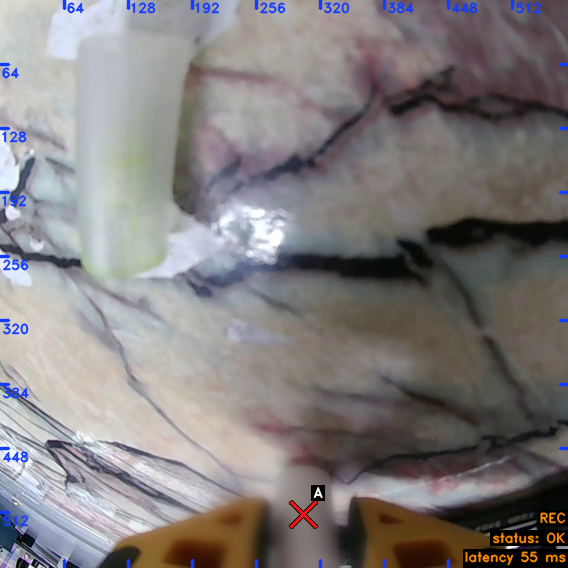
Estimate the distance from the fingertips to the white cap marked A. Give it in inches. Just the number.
0.4

